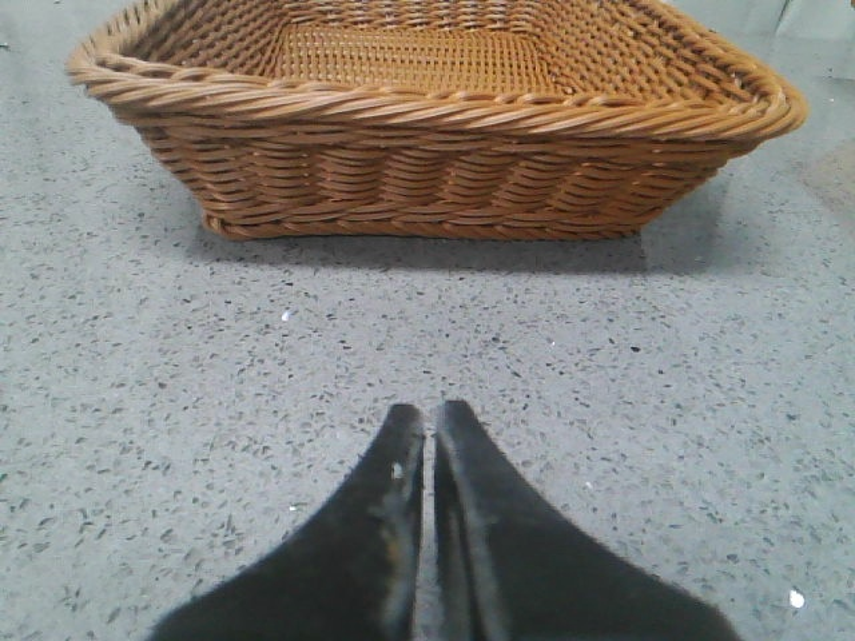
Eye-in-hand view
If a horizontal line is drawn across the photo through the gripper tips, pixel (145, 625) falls below it.
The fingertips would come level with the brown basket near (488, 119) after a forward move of 0.10 m.
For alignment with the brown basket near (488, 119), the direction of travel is right.
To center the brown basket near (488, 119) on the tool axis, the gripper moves 0.02 m right and 0.05 m up.
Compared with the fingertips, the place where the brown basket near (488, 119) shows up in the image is higher.
